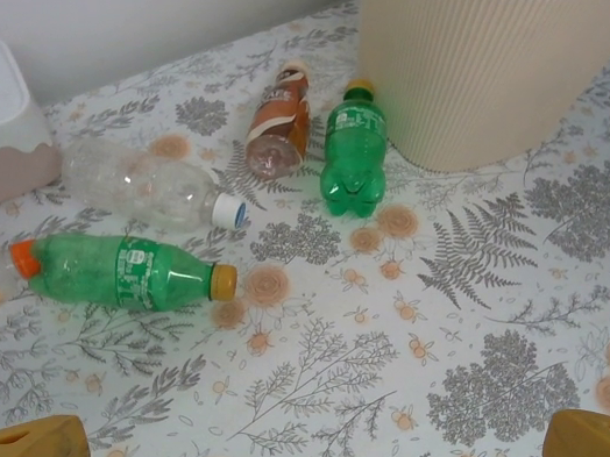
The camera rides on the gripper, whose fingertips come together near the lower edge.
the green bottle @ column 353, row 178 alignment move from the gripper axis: Right by 1.4 inches, down by 1.3 inches.
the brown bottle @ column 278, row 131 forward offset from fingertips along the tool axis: 14.4 inches.
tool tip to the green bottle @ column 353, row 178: 13.3 inches.
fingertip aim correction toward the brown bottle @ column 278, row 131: Left by 1.2 inches, up by 0.1 inches.
